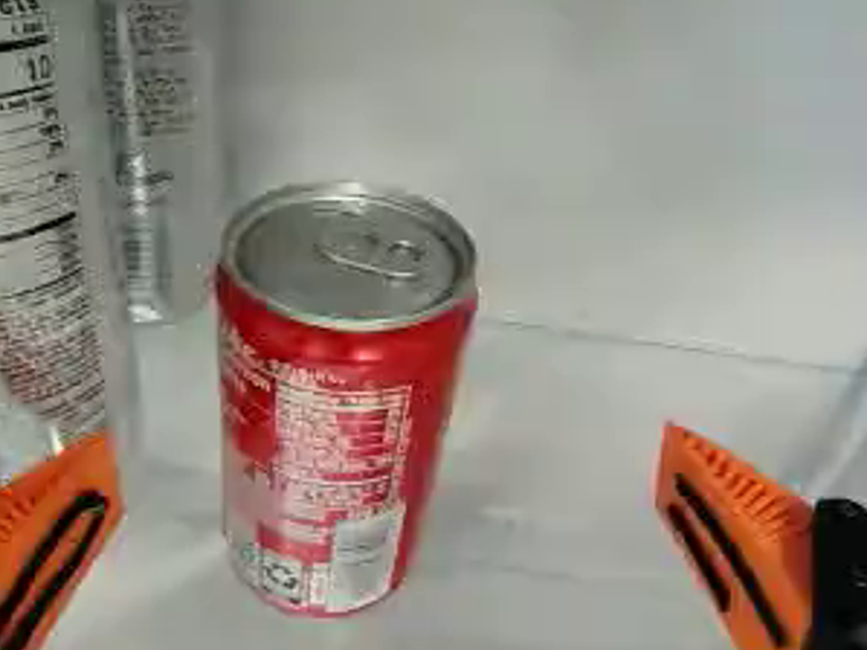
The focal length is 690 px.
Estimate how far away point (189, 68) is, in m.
0.23
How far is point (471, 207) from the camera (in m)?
0.29
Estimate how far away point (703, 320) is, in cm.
31.2
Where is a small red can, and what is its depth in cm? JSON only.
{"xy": [352, 410], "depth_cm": 13.9}
